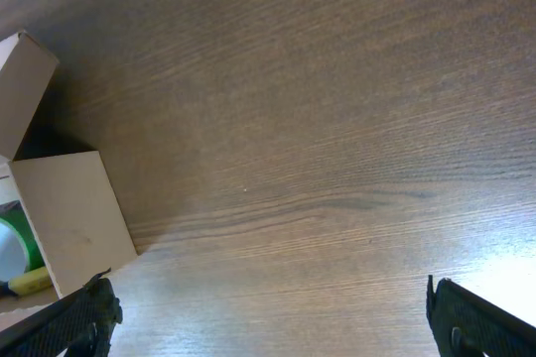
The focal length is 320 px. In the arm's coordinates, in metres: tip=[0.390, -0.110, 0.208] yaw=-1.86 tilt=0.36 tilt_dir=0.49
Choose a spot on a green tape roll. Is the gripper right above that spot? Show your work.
Green tape roll: at (5, 246)
Spot straight below the gripper: (335, 175)
Offset right in the image ≈ -0.369 m
Offset up in the image ≈ -0.095 m
Image right, in the arm's axes = (cos(yaw), sin(yaw)) = (cos(-1.86), sin(-1.86)) = (-0.285, -0.958)
Image up, in the arm's axes = (-sin(yaw), cos(yaw)) = (0.958, -0.285)
Move = offset right × image right + offset up × image up = -0.369 × (-0.285, -0.958) + (-0.095) × (0.958, -0.285) = (0.014, 0.381) m
New position = tip + move = (0.390, -0.110) + (0.014, 0.381) = (0.404, 0.271) m
Length of the move = √(0.014² + 0.381²) = 0.381 m
Lined up (within 0.02 m)? 0.381 ≥ 0.02, so no
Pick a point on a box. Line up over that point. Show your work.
Box: at (58, 184)
Spot straight below the gripper: (335, 175)
Offset right in the image ≈ -0.261 m
Offset up in the image ≈ -0.013 m
Image right, in the arm's axes = (cos(yaw), sin(yaw)) = (cos(-1.86), sin(-1.86)) = (-0.285, -0.958)
Image up, in the arm's axes = (-sin(yaw), cos(yaw)) = (0.958, -0.285)
Move = offset right × image right + offset up × image up = -0.261 × (-0.285, -0.958) + (-0.013) × (0.958, -0.285) = (0.062, 0.254) m
New position = tip + move = (0.390, -0.110) + (0.062, 0.254) = (0.452, 0.144) m
Length of the move = √(0.062² + 0.254²) = 0.261 m
Lined up before moving (within 0.02 m)? 0.261 ≥ 0.02, so no
